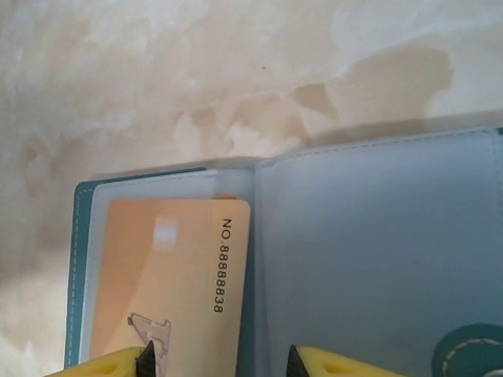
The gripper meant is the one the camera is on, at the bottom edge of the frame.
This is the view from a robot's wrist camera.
The tan credit card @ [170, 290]: still ahead of the fingertips after they advance 1 centimetre in the direction they face? Yes.
Is the tan credit card on the gripper's right or left side? Left.
